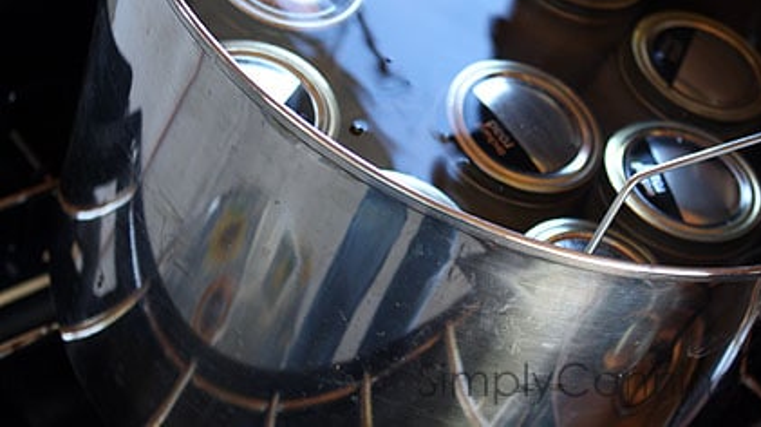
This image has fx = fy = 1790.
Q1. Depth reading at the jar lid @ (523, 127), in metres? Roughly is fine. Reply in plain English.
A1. Roughly 0.76 metres from the viewpoint.

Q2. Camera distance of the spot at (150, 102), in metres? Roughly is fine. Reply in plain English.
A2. Approximately 0.66 metres.

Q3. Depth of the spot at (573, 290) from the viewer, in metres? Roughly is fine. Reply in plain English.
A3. Depth: 0.62 metres.

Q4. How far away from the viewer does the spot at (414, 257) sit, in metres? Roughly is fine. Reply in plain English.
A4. 0.62 metres, roughly.

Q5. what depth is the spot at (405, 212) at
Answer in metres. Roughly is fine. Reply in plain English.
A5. Around 0.61 metres.

